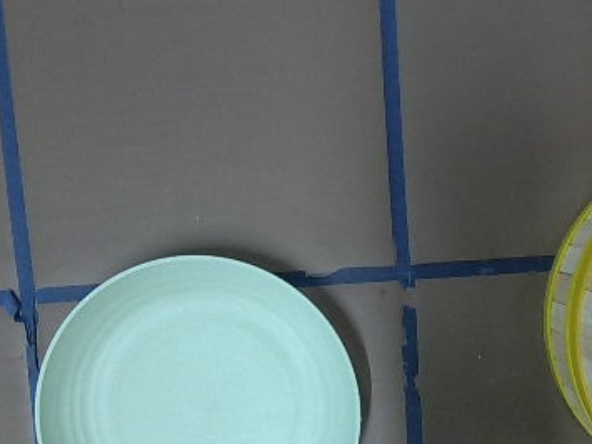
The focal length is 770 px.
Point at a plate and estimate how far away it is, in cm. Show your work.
Pixel: (200, 404)
Edges: (35, 413), (359, 413)
Apparent span = 359 - 35 = 324 px
Physical span ~ 19.9 cm
Depth = focal length * physical span / apparent span = 770 * 19.9 / 324 = 47.3 cm
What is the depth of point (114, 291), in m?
0.471
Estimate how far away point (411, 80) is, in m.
0.486
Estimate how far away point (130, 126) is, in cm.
48.7
